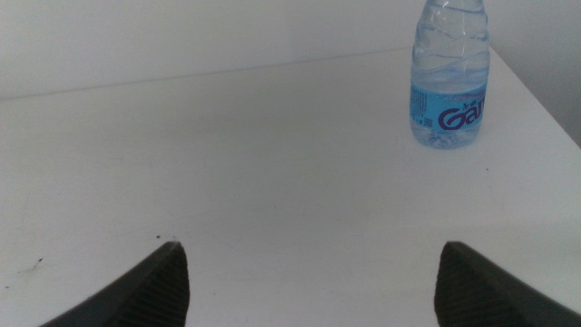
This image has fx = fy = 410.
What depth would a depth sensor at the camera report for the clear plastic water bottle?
34.3 cm
